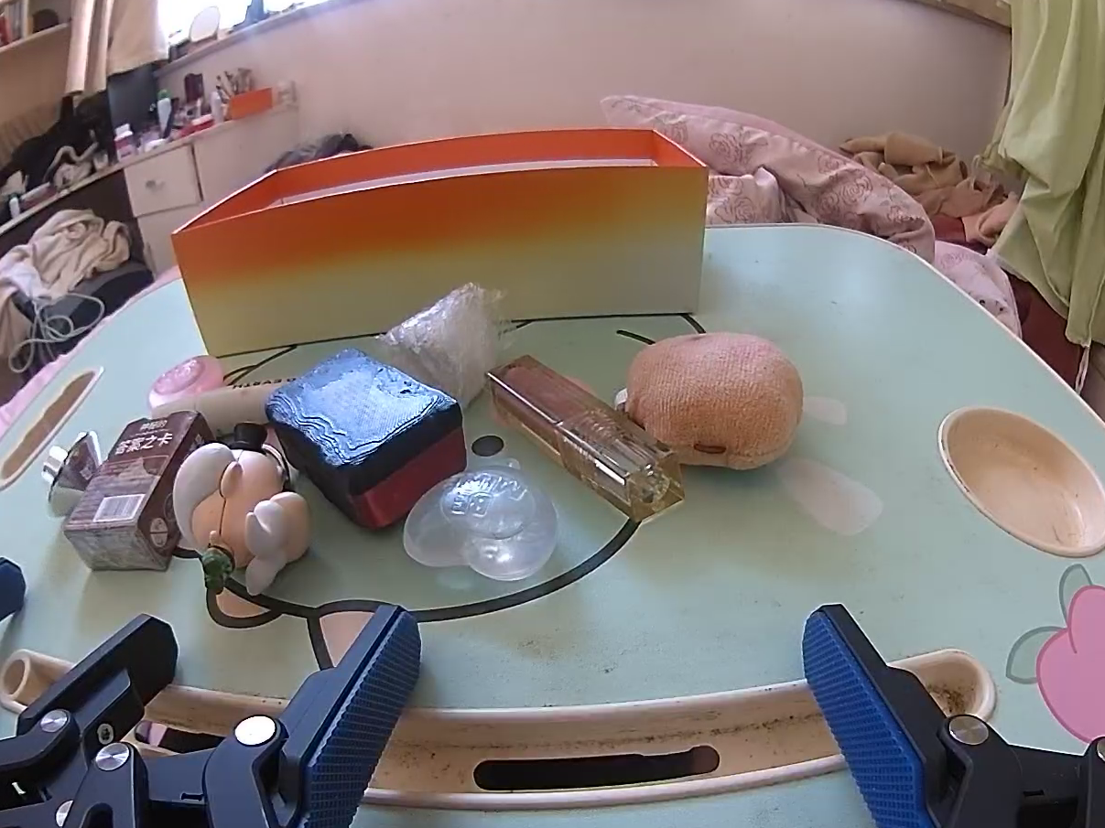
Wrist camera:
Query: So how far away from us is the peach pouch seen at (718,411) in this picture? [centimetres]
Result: 14.5 centimetres from the camera.
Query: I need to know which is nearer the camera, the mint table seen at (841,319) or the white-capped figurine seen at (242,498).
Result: The white-capped figurine is closer.
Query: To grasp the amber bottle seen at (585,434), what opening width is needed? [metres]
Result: About 0.022 metres across.
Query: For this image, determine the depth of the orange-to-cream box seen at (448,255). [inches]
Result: Around 8.4 inches.
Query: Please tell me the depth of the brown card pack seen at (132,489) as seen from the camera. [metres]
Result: 0.126 metres, roughly.
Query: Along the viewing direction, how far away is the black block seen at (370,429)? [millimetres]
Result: Depth: 136 millimetres.
